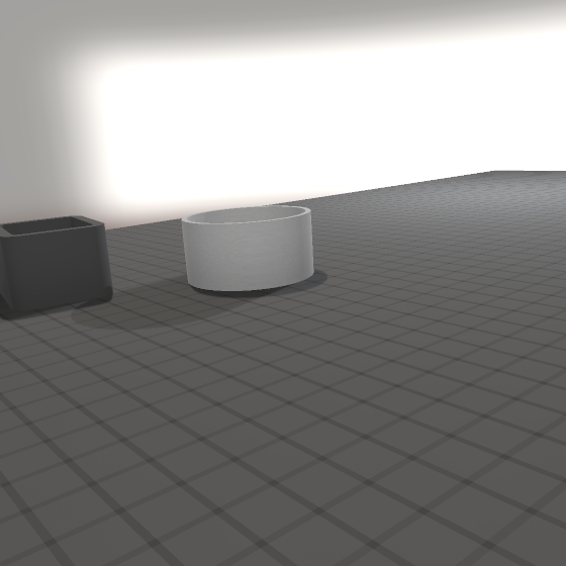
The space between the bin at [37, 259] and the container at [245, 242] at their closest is 5 cm.
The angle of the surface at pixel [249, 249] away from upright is 0°.
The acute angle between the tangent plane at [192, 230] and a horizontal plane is 90°.
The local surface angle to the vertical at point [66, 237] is 0°.
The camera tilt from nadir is 77°.
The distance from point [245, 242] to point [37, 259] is 13 cm.
